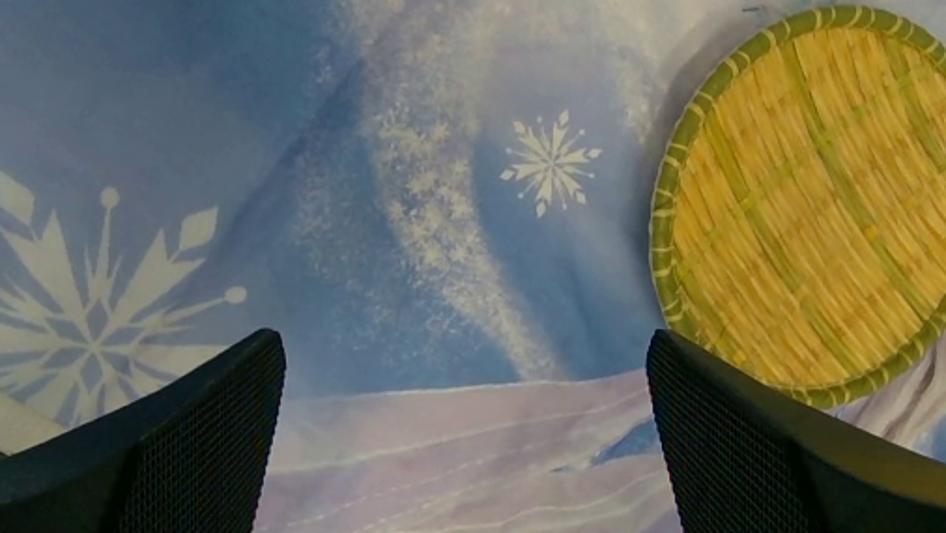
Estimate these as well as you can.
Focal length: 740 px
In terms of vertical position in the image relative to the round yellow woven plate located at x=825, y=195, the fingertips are further down.
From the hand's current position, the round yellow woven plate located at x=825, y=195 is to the right.
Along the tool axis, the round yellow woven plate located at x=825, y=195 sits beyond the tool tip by 15 cm.
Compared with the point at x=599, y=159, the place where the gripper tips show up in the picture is lower.
